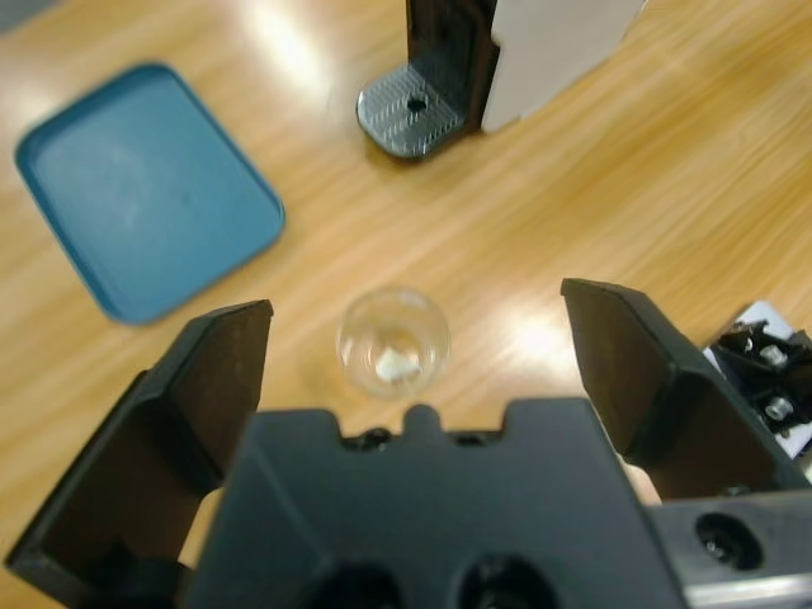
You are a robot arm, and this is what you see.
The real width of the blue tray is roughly 169 mm.
